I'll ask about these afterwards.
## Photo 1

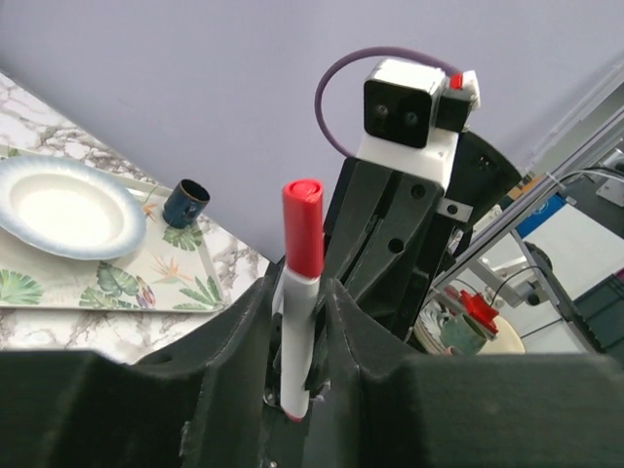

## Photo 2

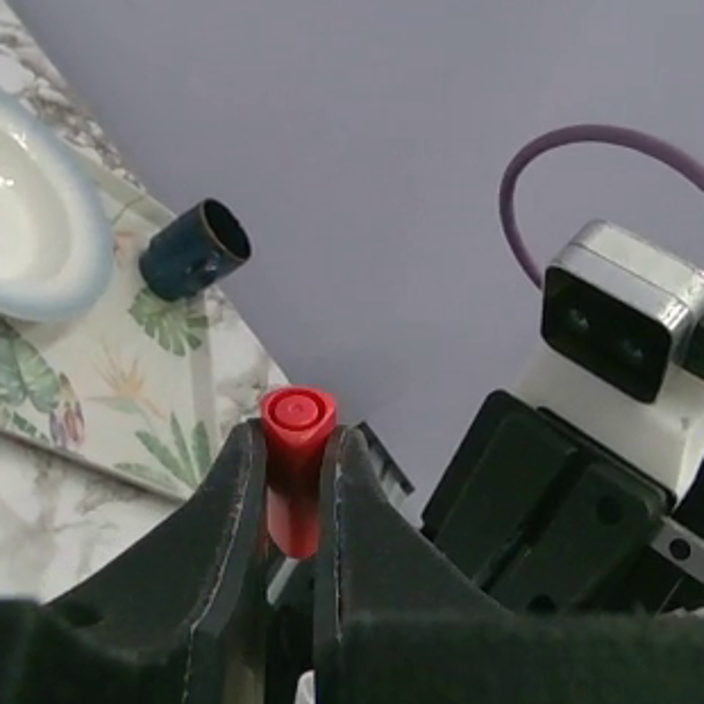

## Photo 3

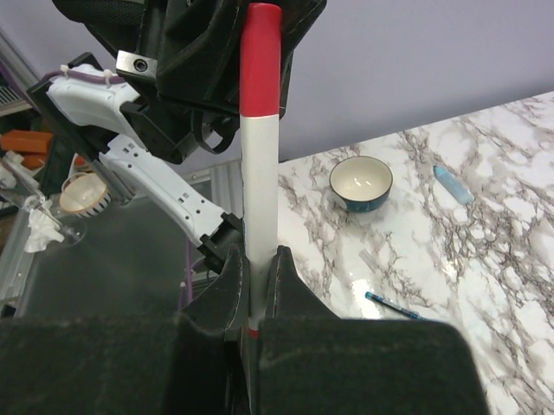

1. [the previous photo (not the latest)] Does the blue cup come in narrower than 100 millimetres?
Yep.
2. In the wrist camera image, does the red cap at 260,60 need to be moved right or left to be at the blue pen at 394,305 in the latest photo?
right
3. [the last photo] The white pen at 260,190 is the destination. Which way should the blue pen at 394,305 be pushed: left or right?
left
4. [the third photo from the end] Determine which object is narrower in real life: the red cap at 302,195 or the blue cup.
red cap
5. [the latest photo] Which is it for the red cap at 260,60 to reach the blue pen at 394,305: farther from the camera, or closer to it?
farther
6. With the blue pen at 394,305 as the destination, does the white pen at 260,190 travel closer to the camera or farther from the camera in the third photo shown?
farther
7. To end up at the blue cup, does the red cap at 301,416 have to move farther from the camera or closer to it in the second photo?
farther
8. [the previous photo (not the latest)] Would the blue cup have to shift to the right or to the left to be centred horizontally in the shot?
right
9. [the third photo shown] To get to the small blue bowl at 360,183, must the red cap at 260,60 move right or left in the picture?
right
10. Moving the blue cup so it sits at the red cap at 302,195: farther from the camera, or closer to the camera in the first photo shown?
closer
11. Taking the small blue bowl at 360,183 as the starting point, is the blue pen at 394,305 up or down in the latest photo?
down
